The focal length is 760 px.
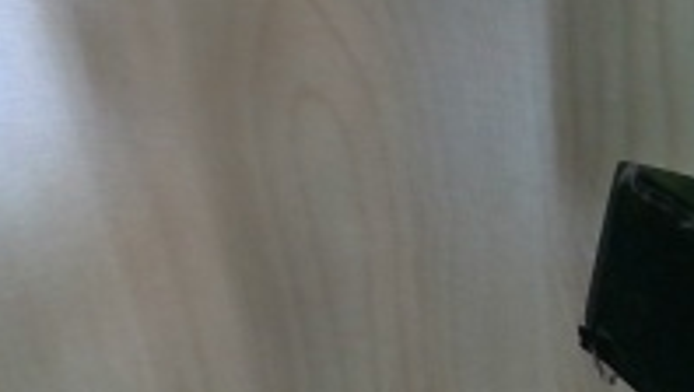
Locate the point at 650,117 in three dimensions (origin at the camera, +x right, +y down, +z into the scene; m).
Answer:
(0.062, -0.017, 0.172)

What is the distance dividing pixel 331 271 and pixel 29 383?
0.237 ft

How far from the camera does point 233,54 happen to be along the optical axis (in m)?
0.148

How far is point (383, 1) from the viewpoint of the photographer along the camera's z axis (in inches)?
5.93

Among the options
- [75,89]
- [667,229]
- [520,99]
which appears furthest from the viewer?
[520,99]

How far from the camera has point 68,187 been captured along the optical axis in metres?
0.150

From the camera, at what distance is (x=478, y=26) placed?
157mm

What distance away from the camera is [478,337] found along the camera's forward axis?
184 millimetres

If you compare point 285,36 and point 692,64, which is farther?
point 692,64

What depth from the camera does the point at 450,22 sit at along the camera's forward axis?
6.11 inches

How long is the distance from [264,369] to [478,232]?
0.056m

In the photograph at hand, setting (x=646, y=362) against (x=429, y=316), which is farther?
(x=429, y=316)

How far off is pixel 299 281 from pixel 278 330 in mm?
13

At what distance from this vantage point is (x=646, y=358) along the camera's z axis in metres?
0.093

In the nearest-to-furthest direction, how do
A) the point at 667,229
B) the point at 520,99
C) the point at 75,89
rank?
the point at 667,229, the point at 75,89, the point at 520,99

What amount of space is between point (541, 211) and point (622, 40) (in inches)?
1.53

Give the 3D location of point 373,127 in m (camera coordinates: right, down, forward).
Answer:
(0.005, -0.014, 0.160)

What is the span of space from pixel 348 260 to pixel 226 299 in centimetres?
2.8

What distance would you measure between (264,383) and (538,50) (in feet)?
0.306

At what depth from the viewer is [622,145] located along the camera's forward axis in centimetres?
17.3

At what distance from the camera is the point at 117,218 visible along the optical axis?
15.4 cm

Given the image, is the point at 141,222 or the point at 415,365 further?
the point at 415,365

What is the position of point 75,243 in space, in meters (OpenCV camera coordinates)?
(-0.057, 0.010, 0.154)
